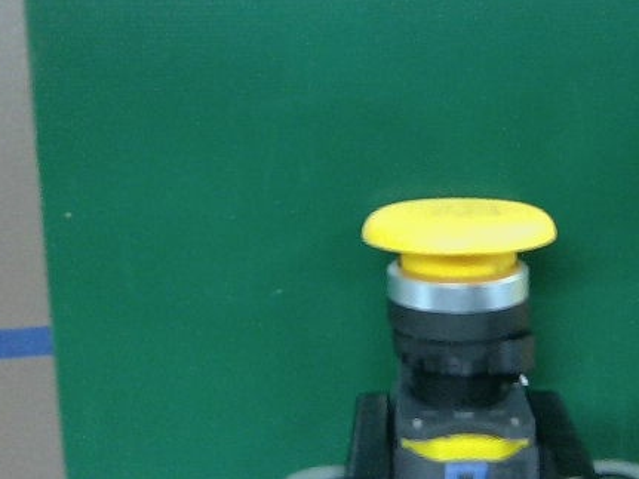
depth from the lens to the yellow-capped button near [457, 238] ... 13.3 cm
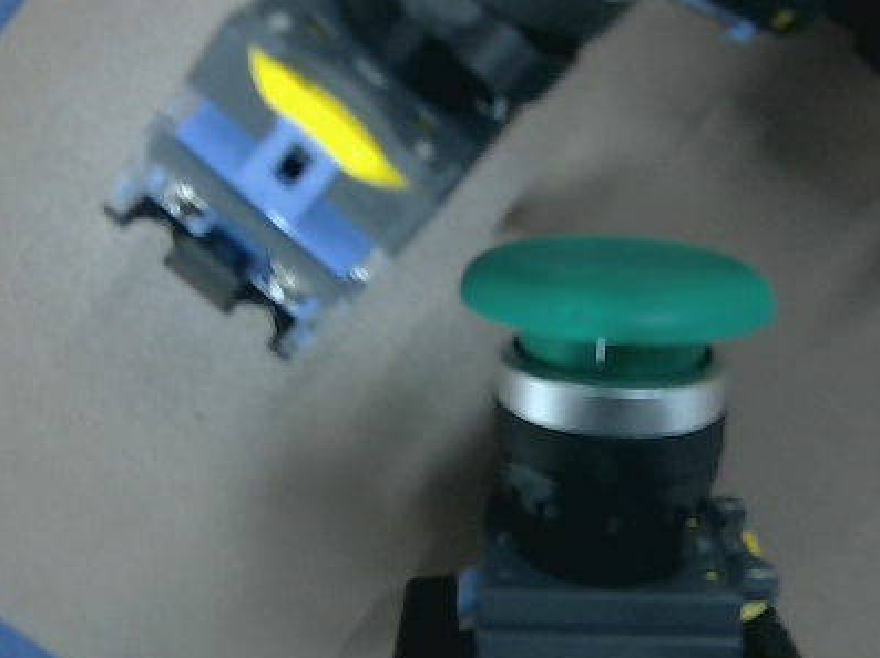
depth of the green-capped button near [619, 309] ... 11.5 cm
